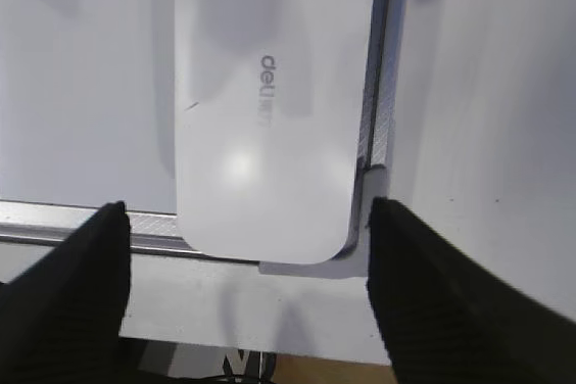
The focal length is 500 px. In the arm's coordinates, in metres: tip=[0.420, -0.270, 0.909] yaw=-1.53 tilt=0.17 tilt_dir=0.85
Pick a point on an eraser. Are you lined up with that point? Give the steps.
Eraser: pixel (270, 94)
Spot straight below the gripper: (261, 160)
Gap right in the picture ≈ 0.003 m
Gap up in the picture ≈ 0.022 m
Picture right, in the arm's axes = (cos(yaw), sin(yaw)) = (cos(-1.53), sin(-1.53)) = (0.041, -0.999)
Picture up, in the arm's axes = (-sin(yaw), cos(yaw)) = (0.999, 0.041)
Move = gap right × picture right + gap up × picture up = 0.003 × (0.041, -0.999) + 0.022 × (0.999, 0.041) = (0.022, -0.002) m
New position = tip + move = (0.420, -0.270) + (0.022, -0.002) = (0.442, -0.272) m
Distance to move = √(0.022² + (-0.002)²) = 0.022 m
Lined up (within 0.02 m)? 0.022 ≥ 0.02, so no
